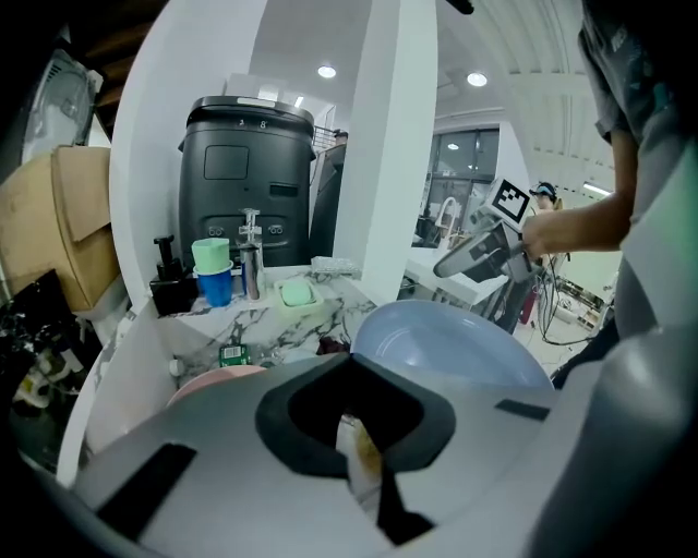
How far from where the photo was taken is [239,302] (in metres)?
0.294

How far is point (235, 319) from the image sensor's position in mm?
273

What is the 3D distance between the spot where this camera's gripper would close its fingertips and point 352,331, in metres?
0.290

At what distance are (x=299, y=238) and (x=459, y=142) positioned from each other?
667.1cm

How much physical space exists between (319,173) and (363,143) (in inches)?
25.23

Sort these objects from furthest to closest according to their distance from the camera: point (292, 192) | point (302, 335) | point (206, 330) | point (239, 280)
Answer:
point (292, 192), point (302, 335), point (239, 280), point (206, 330)

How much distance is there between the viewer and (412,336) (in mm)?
228

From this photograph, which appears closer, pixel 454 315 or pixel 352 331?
pixel 454 315

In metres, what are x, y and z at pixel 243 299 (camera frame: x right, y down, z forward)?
(-0.218, 0.047, 0.304)

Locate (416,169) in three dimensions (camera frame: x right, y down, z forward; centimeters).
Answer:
(21.9, -35.4, 46.5)

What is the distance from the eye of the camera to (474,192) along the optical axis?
4109 millimetres

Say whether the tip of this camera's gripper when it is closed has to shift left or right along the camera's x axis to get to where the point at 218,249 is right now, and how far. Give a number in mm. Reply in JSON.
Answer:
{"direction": "left", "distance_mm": 228}

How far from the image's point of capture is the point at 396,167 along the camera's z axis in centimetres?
42.9

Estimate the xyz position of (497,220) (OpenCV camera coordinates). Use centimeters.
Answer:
(22.1, -8.4, 18.9)

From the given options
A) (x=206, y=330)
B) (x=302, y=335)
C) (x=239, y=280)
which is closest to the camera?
(x=206, y=330)

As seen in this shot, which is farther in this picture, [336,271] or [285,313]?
[336,271]

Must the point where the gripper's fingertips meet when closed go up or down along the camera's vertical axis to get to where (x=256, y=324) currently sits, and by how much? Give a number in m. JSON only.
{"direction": "down", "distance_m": 0.043}

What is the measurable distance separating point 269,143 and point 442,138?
271.03 inches

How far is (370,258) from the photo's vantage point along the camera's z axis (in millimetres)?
521

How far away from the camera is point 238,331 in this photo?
0.933ft

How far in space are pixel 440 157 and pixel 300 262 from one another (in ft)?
21.800

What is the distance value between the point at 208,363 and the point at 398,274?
634mm

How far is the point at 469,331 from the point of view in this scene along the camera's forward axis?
217mm

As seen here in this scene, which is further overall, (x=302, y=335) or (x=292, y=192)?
(x=292, y=192)

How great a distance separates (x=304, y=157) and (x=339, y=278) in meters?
0.568

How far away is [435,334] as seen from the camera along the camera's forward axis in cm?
22.8

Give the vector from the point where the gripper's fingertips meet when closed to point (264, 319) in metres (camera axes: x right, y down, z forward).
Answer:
(-0.180, 0.034, 0.195)
